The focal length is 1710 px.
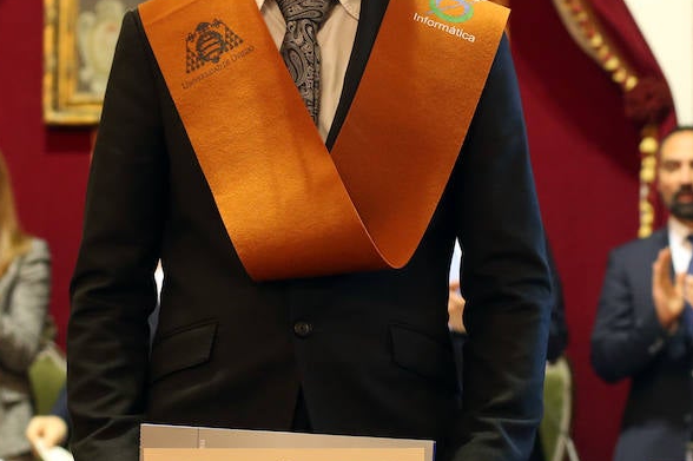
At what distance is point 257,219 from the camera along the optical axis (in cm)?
187

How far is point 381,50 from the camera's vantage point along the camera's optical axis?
1965 millimetres

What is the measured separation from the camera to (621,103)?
5.83 m

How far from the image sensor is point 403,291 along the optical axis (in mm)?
1923

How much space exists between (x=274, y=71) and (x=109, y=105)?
21cm

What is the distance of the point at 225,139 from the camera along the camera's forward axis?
1.93 metres

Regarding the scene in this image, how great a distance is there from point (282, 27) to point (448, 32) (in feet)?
0.65

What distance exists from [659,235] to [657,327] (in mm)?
386

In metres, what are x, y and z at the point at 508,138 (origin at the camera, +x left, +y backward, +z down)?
(-0.19, -1.99, -0.11)

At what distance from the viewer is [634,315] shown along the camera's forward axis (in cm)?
464

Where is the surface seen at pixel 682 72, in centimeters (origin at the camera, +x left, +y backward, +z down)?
(-113, -580, -53)

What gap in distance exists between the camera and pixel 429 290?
76.8 inches

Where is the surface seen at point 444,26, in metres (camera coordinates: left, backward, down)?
(-0.12, -2.00, -0.24)

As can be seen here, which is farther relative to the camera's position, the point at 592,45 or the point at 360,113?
the point at 592,45

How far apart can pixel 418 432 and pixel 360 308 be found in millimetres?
150

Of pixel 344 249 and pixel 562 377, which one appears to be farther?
pixel 562 377

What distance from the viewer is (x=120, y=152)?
1.97 metres

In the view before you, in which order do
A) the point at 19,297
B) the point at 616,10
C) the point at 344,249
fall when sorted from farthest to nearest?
the point at 616,10
the point at 19,297
the point at 344,249

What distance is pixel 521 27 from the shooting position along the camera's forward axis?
5.92 metres

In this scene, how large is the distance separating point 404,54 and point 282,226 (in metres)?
0.26

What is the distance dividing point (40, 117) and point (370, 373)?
428 centimetres

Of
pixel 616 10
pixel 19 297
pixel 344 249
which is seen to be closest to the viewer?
pixel 344 249

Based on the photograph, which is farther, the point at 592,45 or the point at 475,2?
the point at 592,45
